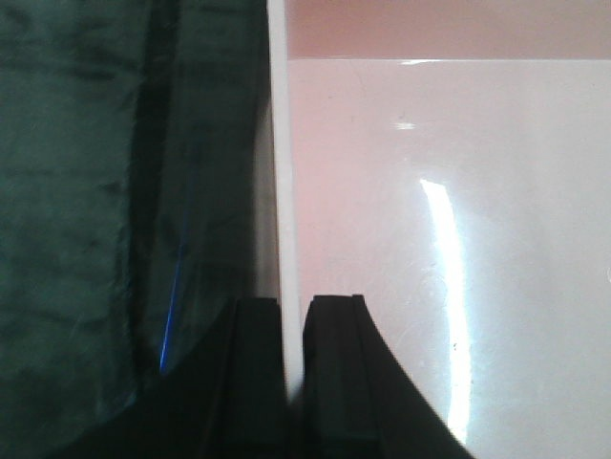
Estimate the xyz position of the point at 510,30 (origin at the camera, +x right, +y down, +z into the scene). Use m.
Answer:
(0.099, -0.081, 0.220)

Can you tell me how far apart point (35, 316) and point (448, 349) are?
0.220m

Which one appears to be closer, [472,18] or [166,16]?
[472,18]

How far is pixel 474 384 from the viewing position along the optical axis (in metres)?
0.197

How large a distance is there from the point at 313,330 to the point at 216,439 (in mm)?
33

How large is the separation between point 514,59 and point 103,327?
26.0cm

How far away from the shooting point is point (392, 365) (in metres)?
0.085

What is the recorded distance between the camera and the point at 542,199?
0.722 ft

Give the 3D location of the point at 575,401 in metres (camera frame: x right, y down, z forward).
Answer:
(0.116, 0.081, 0.198)

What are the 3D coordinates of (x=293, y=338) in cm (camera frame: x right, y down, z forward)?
(-0.1, 2.6, 9.3)

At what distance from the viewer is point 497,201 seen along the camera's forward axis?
217 mm

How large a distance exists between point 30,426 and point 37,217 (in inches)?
4.53

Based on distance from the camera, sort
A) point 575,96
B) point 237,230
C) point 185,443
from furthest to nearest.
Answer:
point 237,230
point 575,96
point 185,443

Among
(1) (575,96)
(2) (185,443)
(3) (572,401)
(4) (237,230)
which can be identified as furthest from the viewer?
(4) (237,230)

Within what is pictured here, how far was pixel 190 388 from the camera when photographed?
76mm

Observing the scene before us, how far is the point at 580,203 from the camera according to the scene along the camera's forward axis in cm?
22.2

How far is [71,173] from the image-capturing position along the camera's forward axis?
29.1 cm

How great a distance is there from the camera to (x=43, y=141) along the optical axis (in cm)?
29.5

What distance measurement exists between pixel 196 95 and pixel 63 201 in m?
0.104

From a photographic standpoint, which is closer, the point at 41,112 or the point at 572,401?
the point at 572,401

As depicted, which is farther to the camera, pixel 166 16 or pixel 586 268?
pixel 166 16

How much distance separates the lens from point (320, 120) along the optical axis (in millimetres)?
222

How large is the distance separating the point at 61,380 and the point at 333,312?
222 mm
